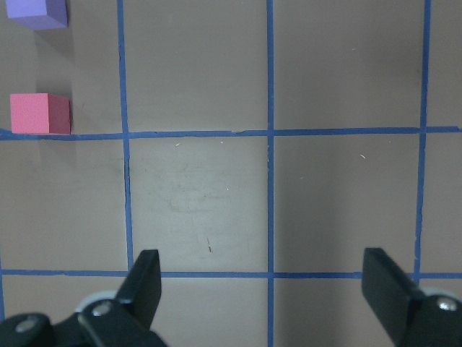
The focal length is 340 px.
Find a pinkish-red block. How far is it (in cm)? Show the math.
Pixel: (39, 113)
Edges: (40, 93), (40, 134)
Span in the image = 134 − 93 = 41 px
Actual span ≈ 6.0 cm
Distance = focal length × actual span / span in the image = 340 × 6.0 / 41 = 49.8 cm
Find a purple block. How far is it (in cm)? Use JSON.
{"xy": [39, 14], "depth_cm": 49.9}
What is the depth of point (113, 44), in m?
0.549
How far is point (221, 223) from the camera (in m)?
0.566
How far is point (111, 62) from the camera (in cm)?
55.2
